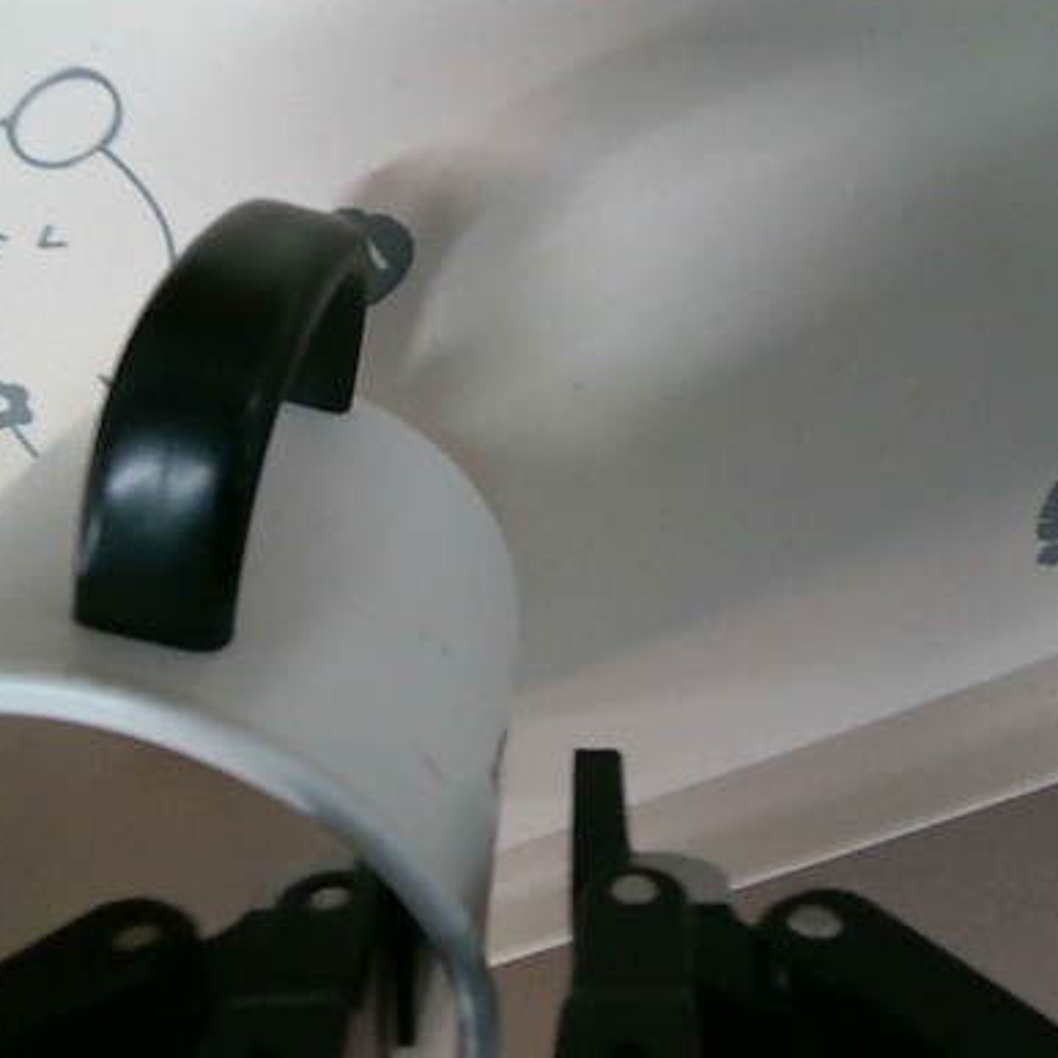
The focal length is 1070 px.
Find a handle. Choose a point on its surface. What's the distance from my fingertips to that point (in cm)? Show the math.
Where the fingertips would meet: at (515, 813), depth ≈ 16.4 cm
Handle: at (253, 324), depth ≈ 10.5 cm
Ahead = object depth − fingertip depth = 10.5 − 16.4 = -5.9 cm
Right of the fingertips ≈ -2.2 cm
Down from the fingertips ≈ -7.1 cm
Distance = √(ahead² + right² + down²) = √((-5.9)² + (-2.2)² + (-7.1)²) = 9.5 cm
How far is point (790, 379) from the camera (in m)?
0.174
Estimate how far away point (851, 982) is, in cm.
10.0
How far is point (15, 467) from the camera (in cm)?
18.3
